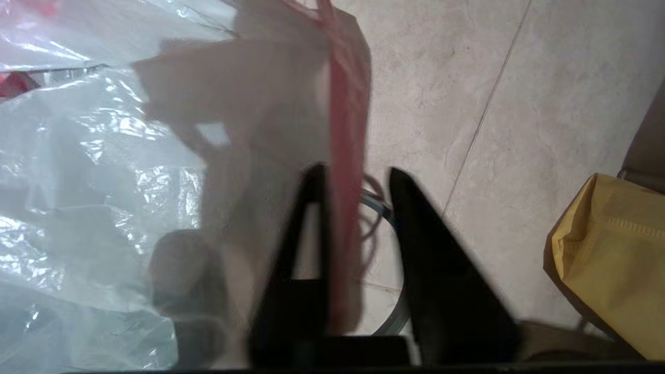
> 87 centimetres: is the point at x=618, y=199 farther than that from the camera?
No
> From the camera's point of view, how much farther is the point at x=497, y=278 than the point at x=389, y=31? Answer in cm. Number only.
10.4
> From the camera, how far is the point at x=610, y=51? Answer in cm. Number only.
39.2
> Distance, the point at x=561, y=49 to the point at x=389, y=31? Answer in cm. Number only.
20.8
> So how far is the point at x=618, y=199 from the point at x=497, y=278? Answer in cm. Number only.
17.0
